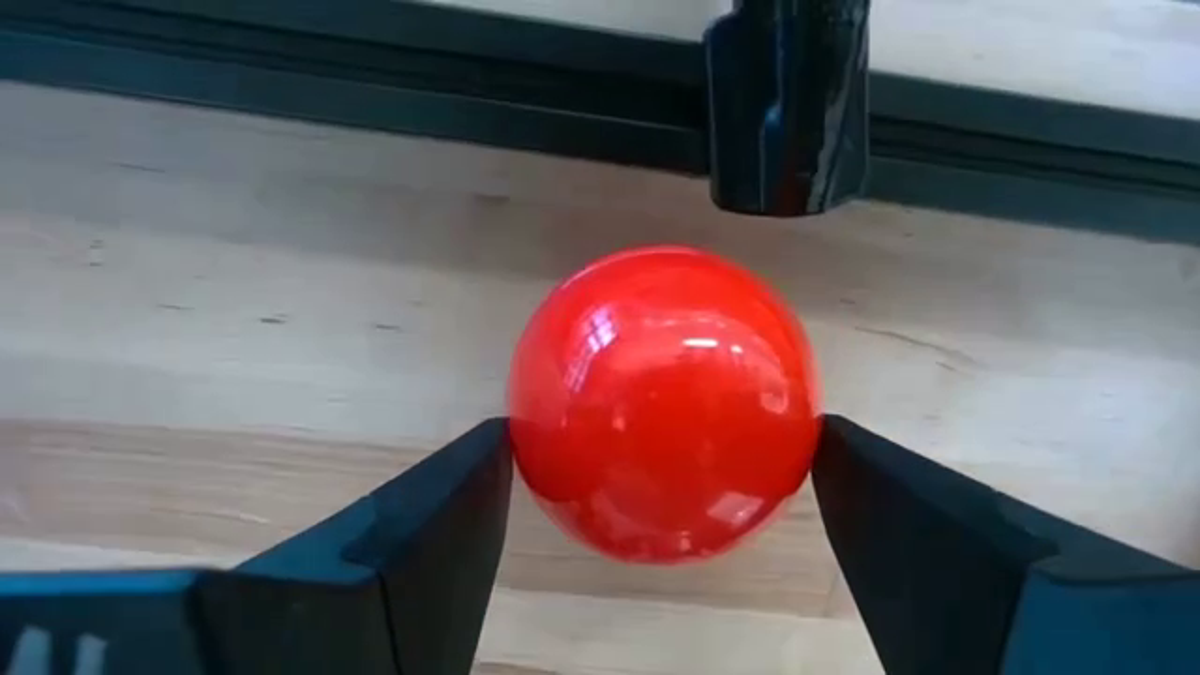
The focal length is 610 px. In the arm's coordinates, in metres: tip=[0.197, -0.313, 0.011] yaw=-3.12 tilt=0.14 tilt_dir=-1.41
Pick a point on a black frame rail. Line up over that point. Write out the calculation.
Black frame rail: pixel (469, 94)
Where the gripper would land: (668, 444)
Offset right in the image ≈ -0.033 m
Offset up in the image ≈ 0.059 m
Image right, in the arm's axes = (cos(yaw), sin(yaw)) = (cos(-3.12), sin(-3.12)) = (-1.000, -0.022)
Image up, in the arm's axes = (-sin(yaw), cos(yaw)) = (0.022, -1.000)
Move = offset right × image right + offset up × image up = -0.033 × (-1.000, -0.022) + 0.059 × (0.022, -1.000) = (0.034, -0.058) m
Target = tip + move = (0.197, -0.313) + (0.034, -0.058) = (0.231, -0.371) m
Length of the move = √(0.034² + (-0.058)²) = 0.067 m
Lined up before moving (within 0.02 m)? 0.067 ≥ 0.02, so no
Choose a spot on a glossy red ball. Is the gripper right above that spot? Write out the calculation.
Glossy red ball: pixel (664, 402)
Where the gripper would land: (668, 444)
Offset right in the image ≈ -0.003 m
Offset up in the image ≈ 0.013 m
Image right, in the arm's axes = (cos(yaw), sin(yaw)) = (cos(-3.12), sin(-3.12)) = (-1.000, -0.022)
Image up, in the arm's axes = (-sin(yaw), cos(yaw)) = (0.022, -1.000)
Move = offset right × image right + offset up × image up = -0.003 × (-1.000, -0.022) + 0.013 × (0.022, -1.000) = (0.003, -0.013) m
Target = tip + move = (0.197, -0.313) + (0.003, -0.013) = (0.200, -0.326) m
Length of the move = √(0.003² + (-0.013)²) = 0.013 m
Lined up (within 0.02 m)? 0.013 < 0.02, so yes
